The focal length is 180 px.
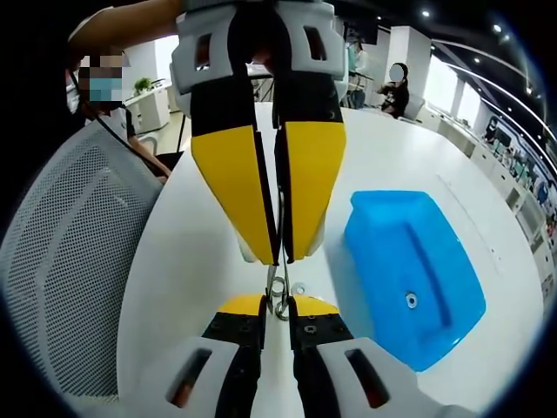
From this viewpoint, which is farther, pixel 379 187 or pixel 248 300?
pixel 379 187

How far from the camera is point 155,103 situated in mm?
2063

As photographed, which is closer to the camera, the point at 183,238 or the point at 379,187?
the point at 183,238

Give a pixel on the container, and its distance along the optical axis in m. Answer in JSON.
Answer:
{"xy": [383, 236], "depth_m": 0.193}

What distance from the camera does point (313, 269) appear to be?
16.7 cm

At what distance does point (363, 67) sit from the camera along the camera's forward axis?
1300 millimetres

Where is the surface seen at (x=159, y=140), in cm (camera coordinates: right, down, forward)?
(-170.5, -102.0, 205.4)

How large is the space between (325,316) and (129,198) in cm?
26.2

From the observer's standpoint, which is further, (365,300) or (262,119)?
(262,119)

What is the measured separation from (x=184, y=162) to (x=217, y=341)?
31.1 centimetres

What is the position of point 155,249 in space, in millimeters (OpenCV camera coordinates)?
(-139, 41, 169)

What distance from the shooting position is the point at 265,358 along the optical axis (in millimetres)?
109

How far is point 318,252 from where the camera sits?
181 mm

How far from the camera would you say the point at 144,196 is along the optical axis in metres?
0.212

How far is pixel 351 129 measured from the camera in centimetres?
43.7

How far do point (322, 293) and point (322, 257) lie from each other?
1.52 inches

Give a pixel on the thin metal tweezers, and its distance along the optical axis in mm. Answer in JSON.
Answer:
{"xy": [277, 292], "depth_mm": 150}

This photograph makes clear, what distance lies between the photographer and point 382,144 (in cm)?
38.7

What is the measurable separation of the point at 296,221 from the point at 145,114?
3.506 meters
